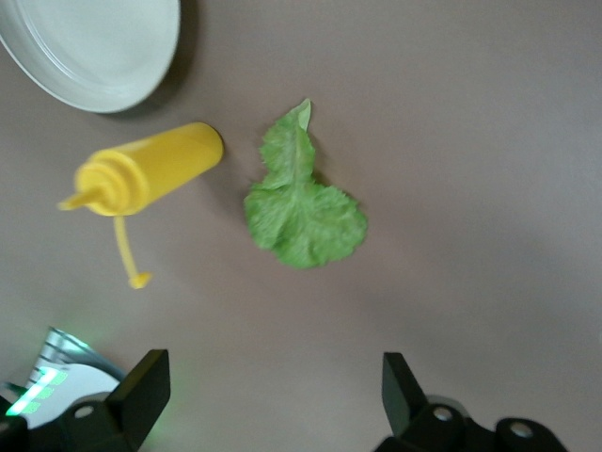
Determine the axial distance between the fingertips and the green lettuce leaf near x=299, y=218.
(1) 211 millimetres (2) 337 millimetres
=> 1
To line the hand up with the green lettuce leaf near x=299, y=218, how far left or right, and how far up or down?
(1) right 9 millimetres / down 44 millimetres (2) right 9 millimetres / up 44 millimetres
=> 2
